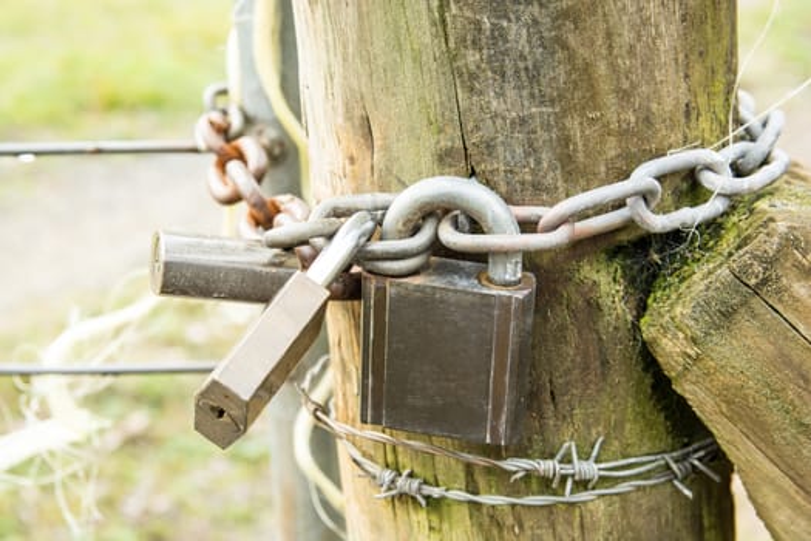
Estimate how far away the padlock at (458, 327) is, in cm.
81.6
